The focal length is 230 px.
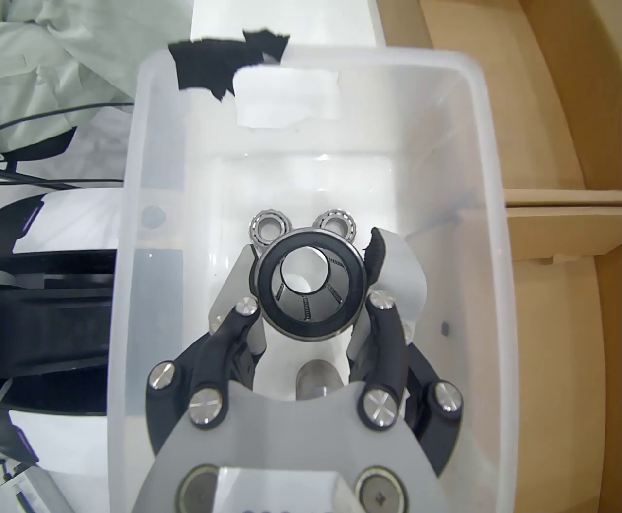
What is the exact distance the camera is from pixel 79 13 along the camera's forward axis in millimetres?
295

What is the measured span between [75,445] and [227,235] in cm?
53.5

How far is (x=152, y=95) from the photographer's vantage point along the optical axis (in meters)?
0.125

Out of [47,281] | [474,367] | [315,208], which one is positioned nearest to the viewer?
[474,367]

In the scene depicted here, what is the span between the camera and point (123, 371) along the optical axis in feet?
0.335

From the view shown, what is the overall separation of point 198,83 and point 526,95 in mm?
327

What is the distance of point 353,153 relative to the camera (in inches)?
8.51

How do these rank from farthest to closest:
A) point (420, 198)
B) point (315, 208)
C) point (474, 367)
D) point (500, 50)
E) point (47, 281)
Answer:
point (47, 281)
point (500, 50)
point (315, 208)
point (420, 198)
point (474, 367)

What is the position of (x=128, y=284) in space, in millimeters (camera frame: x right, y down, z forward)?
(-84, 17, 109)

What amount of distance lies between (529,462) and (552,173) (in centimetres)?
28.0

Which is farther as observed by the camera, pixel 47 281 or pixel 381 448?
pixel 47 281

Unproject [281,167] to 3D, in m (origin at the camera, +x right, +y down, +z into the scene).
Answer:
(-0.022, -0.075, 0.217)

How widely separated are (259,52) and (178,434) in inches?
6.64

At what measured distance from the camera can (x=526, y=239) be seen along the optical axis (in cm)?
17.0

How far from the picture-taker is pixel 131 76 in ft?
1.268

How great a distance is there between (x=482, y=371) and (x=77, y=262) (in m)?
0.658

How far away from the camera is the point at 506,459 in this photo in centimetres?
9.9

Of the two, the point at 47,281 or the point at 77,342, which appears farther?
the point at 47,281

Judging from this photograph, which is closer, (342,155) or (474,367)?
(474,367)

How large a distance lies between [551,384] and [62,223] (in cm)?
76.0

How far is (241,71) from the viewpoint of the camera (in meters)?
0.134

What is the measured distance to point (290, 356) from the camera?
196 millimetres

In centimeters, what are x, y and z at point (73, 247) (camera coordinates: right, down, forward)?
(-43.5, -0.2, 41.7)
